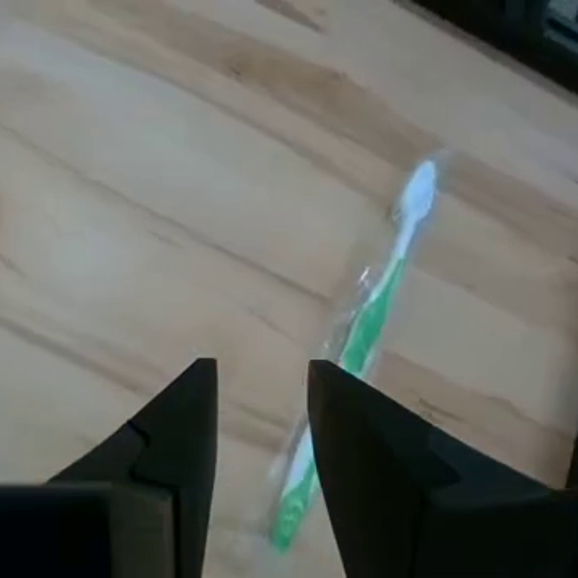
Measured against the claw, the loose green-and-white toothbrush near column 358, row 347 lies right.
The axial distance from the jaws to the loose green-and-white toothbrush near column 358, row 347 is 11.5 cm.
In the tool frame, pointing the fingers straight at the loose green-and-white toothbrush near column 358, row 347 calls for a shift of 5.5 cm right and 5.1 cm down.
